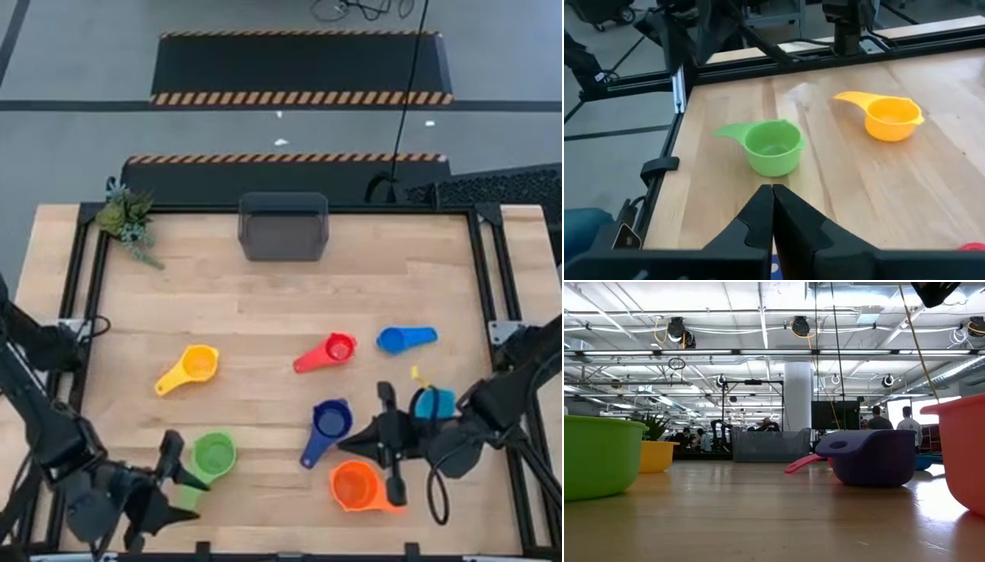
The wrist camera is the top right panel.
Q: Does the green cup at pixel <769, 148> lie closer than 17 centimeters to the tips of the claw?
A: No.
